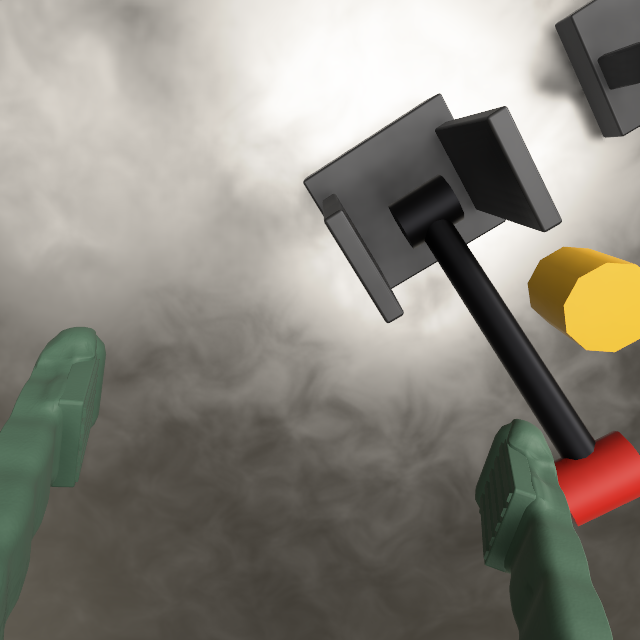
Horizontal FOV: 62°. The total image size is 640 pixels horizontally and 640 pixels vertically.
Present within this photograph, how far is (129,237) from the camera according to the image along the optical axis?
467mm

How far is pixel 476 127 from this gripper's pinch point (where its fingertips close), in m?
0.206

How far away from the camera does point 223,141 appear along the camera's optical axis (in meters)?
0.444

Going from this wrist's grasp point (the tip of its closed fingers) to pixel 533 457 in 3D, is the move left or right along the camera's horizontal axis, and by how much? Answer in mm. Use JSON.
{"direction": "right", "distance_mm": 70}

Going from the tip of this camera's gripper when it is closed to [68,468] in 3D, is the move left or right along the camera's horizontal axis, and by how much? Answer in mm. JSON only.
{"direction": "left", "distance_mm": 57}

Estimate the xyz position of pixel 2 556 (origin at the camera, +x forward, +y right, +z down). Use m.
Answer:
(0.086, -0.051, 0.038)

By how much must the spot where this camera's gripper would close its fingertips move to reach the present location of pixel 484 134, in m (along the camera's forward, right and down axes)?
(0.114, 0.096, -0.133)

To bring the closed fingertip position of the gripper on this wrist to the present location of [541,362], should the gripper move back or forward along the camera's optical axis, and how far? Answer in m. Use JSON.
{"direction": "forward", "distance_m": 0.124}

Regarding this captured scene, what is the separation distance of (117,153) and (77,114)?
43 millimetres

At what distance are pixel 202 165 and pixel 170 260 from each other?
88mm

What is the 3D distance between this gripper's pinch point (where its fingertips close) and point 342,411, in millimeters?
350

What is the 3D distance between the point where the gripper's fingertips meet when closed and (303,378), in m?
0.335

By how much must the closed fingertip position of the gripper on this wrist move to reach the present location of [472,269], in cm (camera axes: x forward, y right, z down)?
(13.8, 9.6, -6.2)

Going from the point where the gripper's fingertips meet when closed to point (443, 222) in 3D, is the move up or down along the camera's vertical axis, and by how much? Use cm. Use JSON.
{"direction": "up", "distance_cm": 9.1}

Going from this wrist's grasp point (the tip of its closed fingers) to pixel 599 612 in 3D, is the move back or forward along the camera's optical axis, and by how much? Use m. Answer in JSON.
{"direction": "back", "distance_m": 0.070}

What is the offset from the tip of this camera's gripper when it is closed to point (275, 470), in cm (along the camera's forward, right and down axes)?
(36.3, -3.8, 12.0)

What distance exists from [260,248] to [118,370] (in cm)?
18.1

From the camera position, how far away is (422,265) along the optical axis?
42.5 cm

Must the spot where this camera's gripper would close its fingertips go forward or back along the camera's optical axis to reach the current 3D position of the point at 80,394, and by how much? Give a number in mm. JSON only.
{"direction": "back", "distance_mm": 42}

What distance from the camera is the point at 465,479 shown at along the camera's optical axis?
54.1cm
